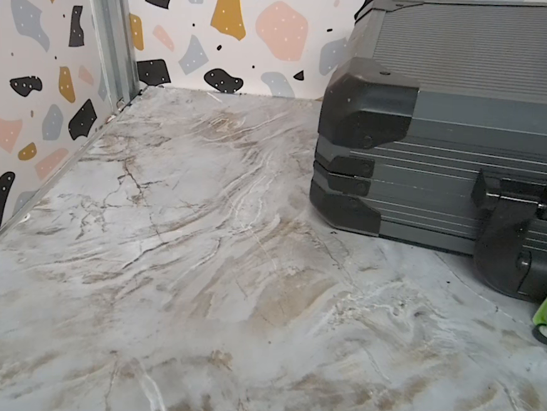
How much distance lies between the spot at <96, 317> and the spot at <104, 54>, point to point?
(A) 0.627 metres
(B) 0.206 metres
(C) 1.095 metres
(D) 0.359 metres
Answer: D
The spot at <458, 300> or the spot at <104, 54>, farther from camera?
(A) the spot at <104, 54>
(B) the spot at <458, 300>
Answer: A
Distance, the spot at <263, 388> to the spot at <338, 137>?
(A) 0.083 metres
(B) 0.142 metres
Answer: B
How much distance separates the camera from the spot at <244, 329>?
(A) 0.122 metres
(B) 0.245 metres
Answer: B
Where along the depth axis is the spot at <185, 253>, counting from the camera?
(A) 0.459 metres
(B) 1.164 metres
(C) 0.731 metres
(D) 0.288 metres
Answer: D
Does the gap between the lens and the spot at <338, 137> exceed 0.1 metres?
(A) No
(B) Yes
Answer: B
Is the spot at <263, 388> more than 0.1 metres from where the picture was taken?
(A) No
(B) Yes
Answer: B
